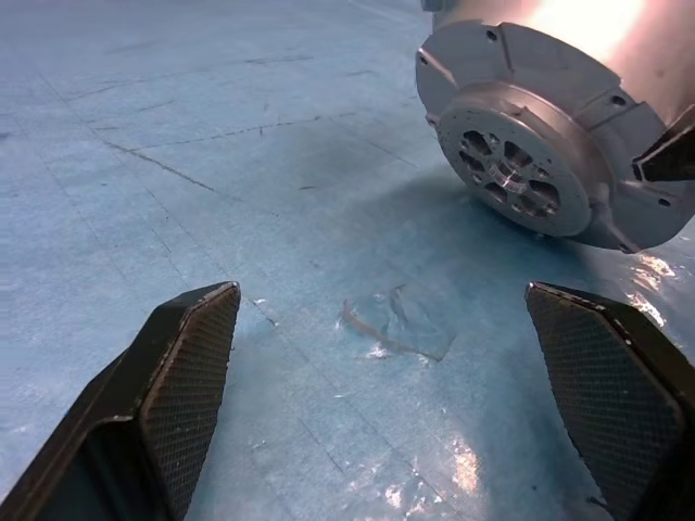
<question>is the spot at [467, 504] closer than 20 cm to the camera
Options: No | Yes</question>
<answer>Yes</answer>
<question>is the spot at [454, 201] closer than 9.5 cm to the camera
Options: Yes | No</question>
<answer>No</answer>
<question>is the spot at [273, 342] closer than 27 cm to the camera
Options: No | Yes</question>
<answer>Yes</answer>
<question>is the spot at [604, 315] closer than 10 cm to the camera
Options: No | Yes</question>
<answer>Yes</answer>
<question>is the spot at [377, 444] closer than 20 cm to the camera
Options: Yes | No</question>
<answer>Yes</answer>
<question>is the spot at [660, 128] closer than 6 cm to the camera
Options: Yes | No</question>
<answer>No</answer>
